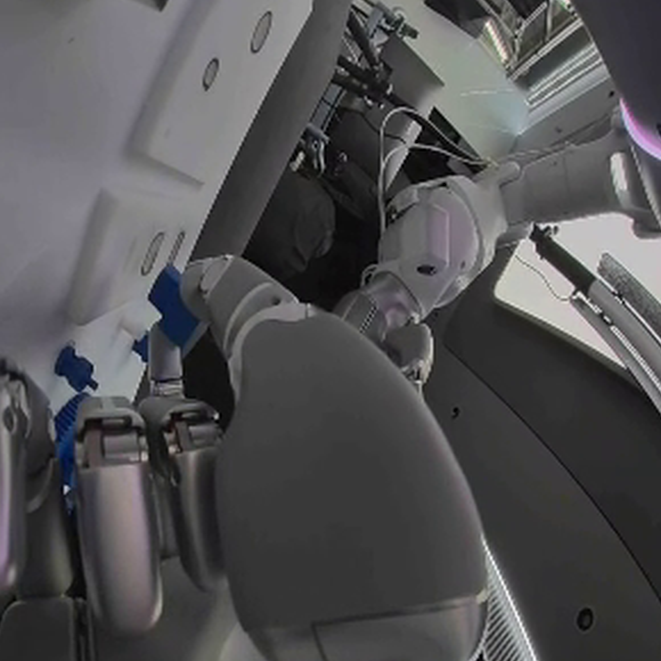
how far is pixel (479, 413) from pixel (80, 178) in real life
2.352 meters

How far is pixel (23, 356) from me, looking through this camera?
0.074 meters

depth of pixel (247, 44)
0.134 meters

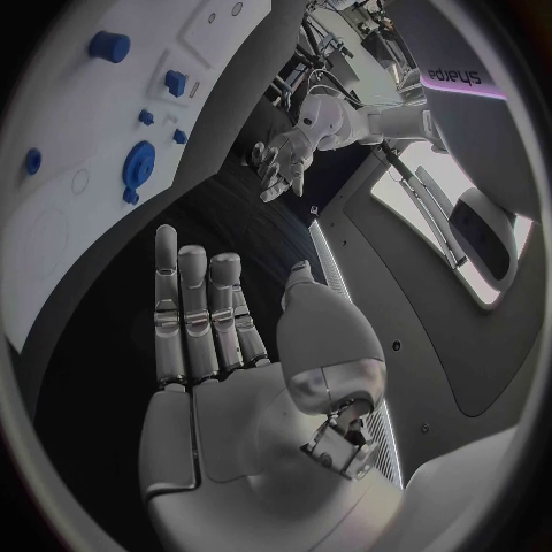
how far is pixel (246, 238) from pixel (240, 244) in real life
0.114 meters

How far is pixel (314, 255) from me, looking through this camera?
2.461 meters

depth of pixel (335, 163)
2.574 meters

